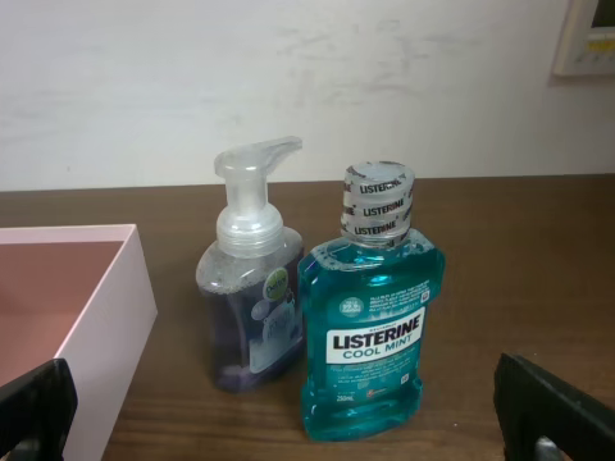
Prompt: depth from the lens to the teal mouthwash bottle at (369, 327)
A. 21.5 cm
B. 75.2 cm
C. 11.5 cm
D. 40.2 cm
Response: A. 21.5 cm

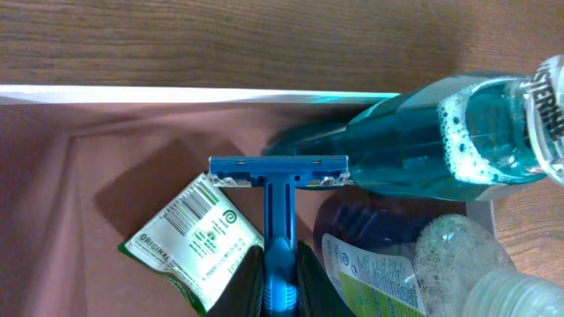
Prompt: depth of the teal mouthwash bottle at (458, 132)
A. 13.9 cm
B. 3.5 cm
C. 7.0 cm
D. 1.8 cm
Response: C. 7.0 cm

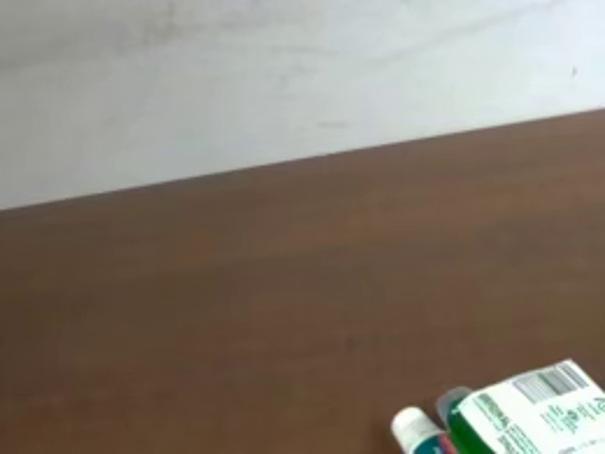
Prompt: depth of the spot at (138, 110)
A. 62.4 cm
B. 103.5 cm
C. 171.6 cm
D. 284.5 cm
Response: A. 62.4 cm

